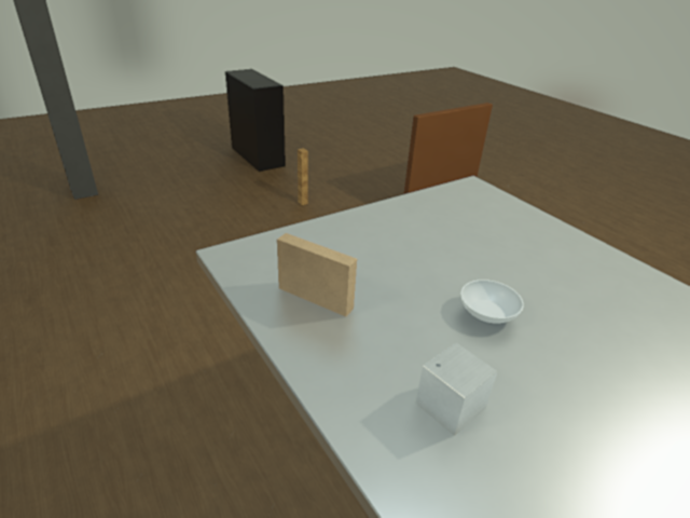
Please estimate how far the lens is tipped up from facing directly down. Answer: ~56 deg
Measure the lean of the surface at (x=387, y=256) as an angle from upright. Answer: ~90 deg
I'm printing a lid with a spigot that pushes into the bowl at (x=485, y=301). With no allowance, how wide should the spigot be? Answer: ~10 centimetres
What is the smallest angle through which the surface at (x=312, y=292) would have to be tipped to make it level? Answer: ~90 deg
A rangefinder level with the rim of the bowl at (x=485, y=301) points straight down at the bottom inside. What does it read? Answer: ~3 centimetres
